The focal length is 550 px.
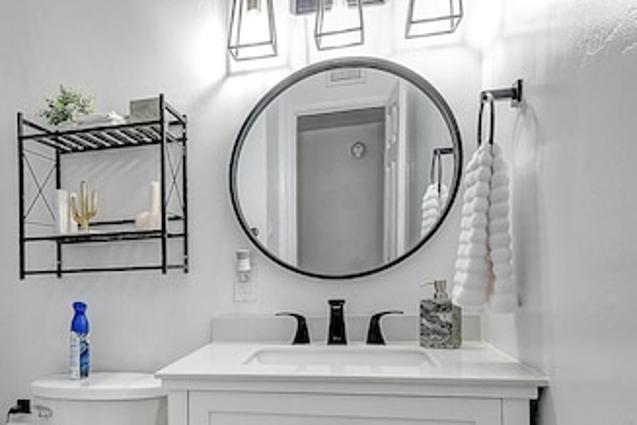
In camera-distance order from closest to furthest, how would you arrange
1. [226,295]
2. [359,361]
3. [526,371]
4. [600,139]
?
[600,139] → [526,371] → [359,361] → [226,295]

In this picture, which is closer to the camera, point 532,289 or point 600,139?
point 600,139

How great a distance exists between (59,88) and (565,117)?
1.64 m

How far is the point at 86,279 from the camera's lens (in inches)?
73.9

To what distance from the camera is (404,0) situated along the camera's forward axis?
6.37 feet

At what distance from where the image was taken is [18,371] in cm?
184

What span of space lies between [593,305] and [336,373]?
1.69 feet

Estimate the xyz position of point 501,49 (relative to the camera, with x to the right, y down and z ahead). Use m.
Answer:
(0.46, -0.41, 1.67)

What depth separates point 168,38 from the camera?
1.96 meters

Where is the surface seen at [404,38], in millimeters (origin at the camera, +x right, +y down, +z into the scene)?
(245, -536, 1929)

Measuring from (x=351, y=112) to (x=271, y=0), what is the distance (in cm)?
45

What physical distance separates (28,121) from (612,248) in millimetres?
1792

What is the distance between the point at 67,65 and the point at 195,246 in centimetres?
83

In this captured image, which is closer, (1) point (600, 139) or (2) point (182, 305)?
(1) point (600, 139)

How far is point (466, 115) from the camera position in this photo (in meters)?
1.91

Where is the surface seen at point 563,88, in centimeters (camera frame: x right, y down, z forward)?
(42, -21, 114)

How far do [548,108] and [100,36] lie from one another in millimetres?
1496

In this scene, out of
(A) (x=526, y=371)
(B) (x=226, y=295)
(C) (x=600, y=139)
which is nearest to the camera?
(C) (x=600, y=139)

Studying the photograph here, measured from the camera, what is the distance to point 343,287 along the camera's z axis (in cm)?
184

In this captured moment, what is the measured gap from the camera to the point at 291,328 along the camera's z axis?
1.79 metres

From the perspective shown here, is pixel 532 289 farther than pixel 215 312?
No

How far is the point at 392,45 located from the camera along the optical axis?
1.93m

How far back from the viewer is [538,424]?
48.3 inches
